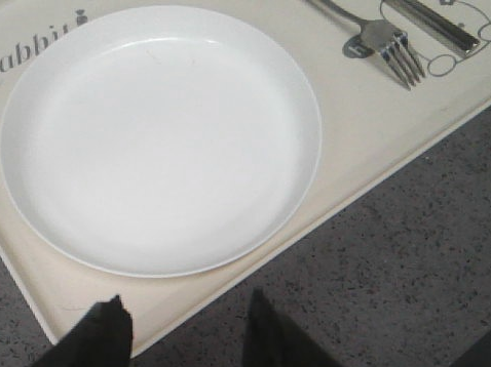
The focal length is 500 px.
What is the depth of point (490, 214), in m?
0.29
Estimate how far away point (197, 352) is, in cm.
25.9
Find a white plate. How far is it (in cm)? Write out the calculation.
Pixel: (159, 143)
Opposite edges: (0, 141), (319, 141)
Size in the image = 319 - 0 = 319 px
Physical size ~ 18.4 cm
Depth = focal length * physical size / size in the image = 500 * 18.4 / 319 = 28.8 cm
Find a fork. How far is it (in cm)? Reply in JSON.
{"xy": [381, 36], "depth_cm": 32.1}
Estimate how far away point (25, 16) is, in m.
0.36
